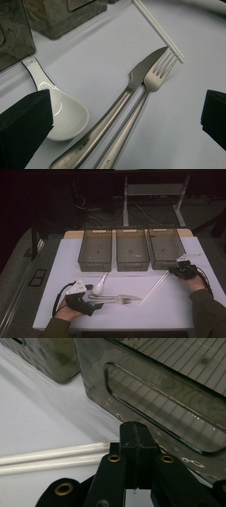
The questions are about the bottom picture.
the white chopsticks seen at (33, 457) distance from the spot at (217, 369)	211 mm
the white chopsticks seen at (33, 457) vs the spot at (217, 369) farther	the spot at (217, 369)
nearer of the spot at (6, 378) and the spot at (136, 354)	the spot at (136, 354)
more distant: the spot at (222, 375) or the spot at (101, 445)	the spot at (222, 375)
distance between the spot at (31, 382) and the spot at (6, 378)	29 mm
